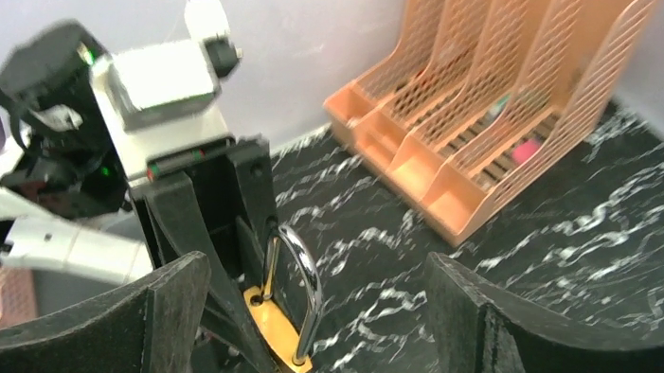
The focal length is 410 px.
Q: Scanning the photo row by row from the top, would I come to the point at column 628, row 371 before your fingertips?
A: no
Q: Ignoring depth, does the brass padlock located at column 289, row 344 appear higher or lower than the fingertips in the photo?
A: lower
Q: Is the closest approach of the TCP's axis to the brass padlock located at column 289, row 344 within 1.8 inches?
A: no
